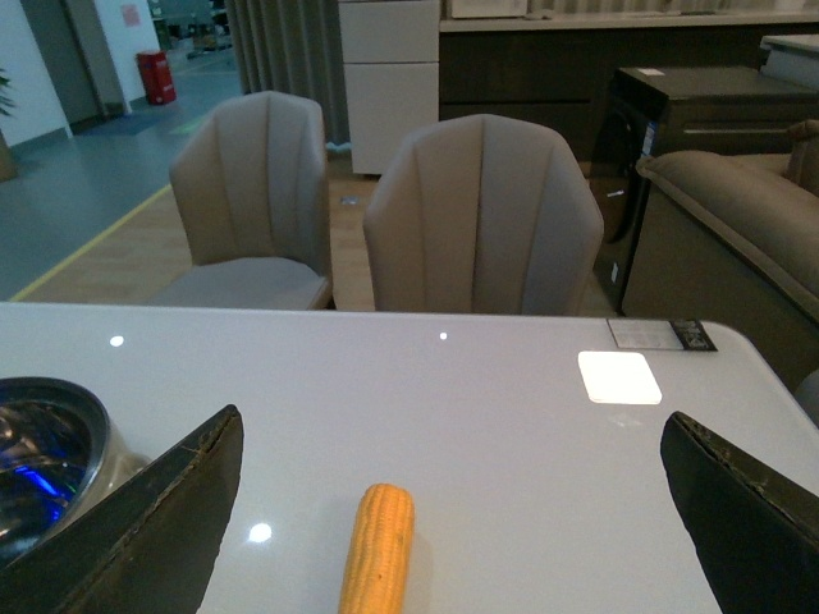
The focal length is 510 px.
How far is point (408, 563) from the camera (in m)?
0.41
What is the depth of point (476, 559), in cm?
44.5
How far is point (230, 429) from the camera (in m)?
0.09
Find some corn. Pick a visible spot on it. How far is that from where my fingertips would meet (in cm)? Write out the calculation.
Where the fingertips would meet: at (449, 427), depth ≈ 10.0 cm
Corn: at (379, 546), depth ≈ 39.6 cm
Forward = object depth - fingertip depth = 39.6 - 10.0 = 29.6 cm
Right of the fingertips ≈ -3.2 cm
Down from the fingertips ≈ 16.0 cm
Distance = √(forward² + right² + down²) = √(29.6² + (-3.2)² + 16.0²) = 33.8 cm
